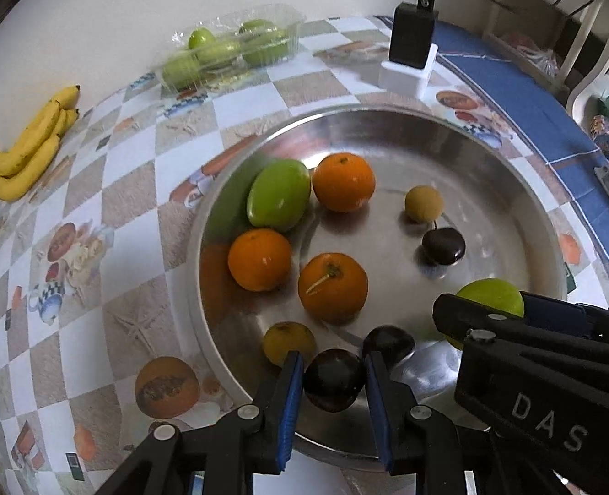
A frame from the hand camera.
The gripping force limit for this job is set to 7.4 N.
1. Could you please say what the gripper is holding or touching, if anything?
A dark, round fruit
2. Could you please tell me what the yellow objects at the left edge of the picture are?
A bunch of bananas
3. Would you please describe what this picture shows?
A black gripper reaches into a round metal bowl of assorted fruit on a checkered tablecloth, with bananas and a clear plastic container of green fruit nearby.
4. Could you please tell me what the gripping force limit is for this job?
7.4 N
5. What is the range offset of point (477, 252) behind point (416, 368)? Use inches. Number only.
1.1
